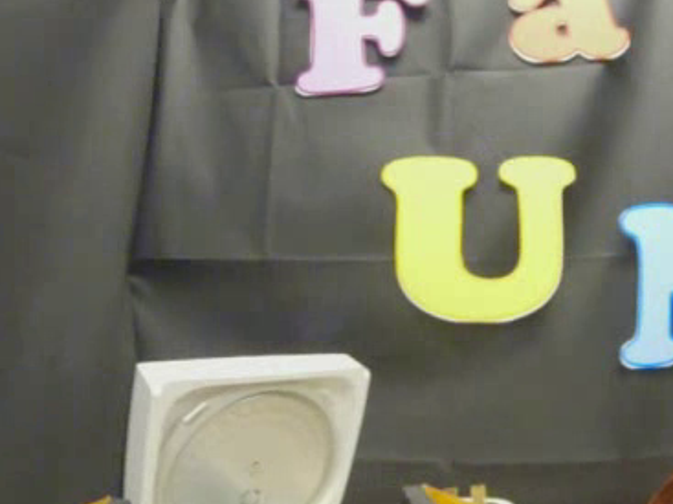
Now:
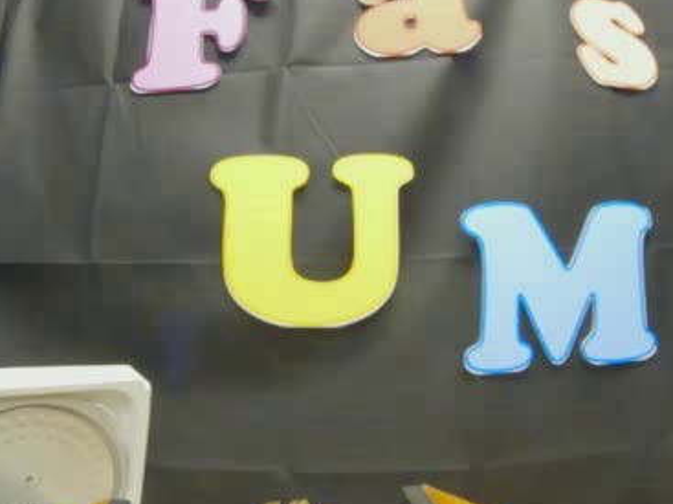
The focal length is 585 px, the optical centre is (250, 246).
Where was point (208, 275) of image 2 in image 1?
[380, 272]
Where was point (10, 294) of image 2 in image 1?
[178, 290]
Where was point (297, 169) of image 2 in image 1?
[466, 170]
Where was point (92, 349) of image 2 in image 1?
[267, 343]
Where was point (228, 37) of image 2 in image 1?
[388, 42]
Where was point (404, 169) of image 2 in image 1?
[566, 171]
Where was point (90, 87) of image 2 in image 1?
[255, 88]
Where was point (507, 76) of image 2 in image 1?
[654, 81]
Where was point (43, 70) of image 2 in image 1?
[204, 71]
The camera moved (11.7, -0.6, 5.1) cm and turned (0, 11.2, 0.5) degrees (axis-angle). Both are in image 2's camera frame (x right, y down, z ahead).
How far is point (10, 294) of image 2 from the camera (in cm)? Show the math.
Same point in image 1: (178, 290)
Lens distortion: too large to triangulate
Depth by eye ~ 115.6 cm
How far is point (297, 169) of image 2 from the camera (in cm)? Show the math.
Same point in image 1: (466, 170)
Lens distortion: too large to triangulate
Depth by eye ~ 109.3 cm
